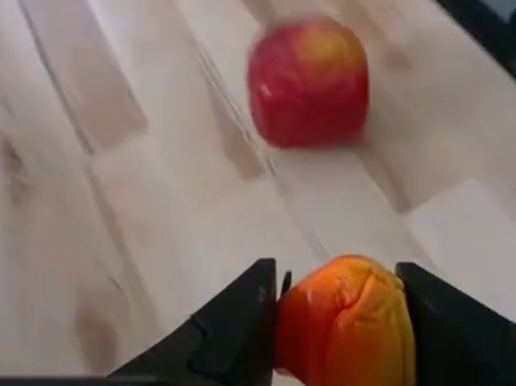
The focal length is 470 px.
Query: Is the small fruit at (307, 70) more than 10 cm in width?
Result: No.
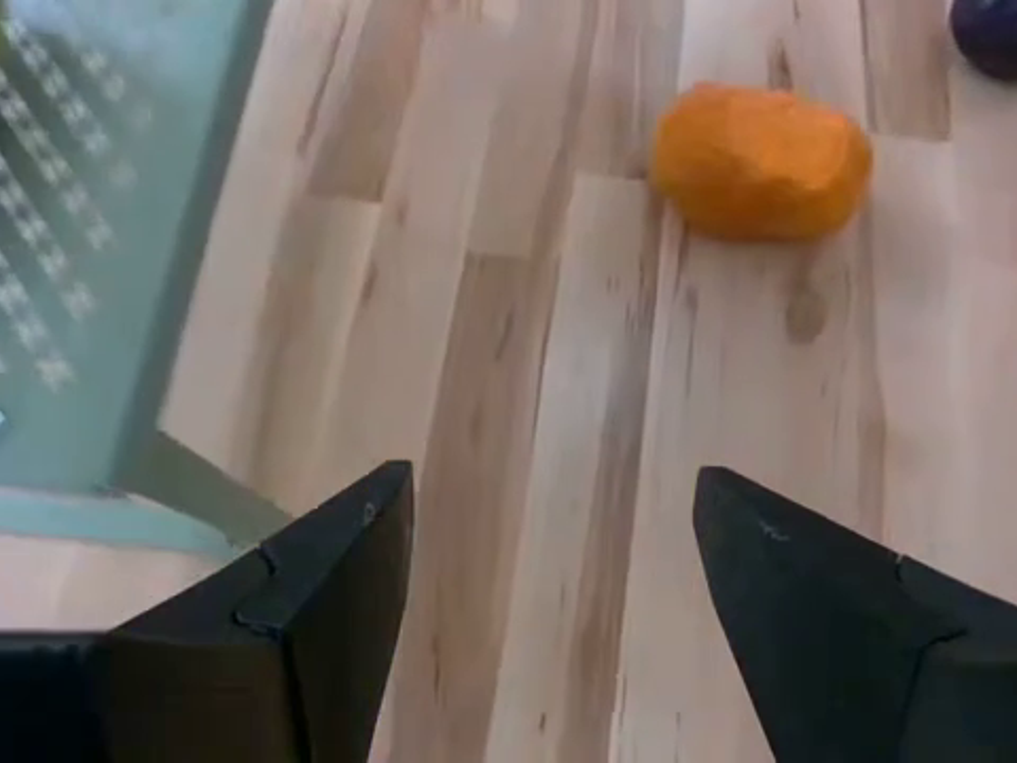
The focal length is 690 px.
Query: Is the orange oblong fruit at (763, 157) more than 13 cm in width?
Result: No.
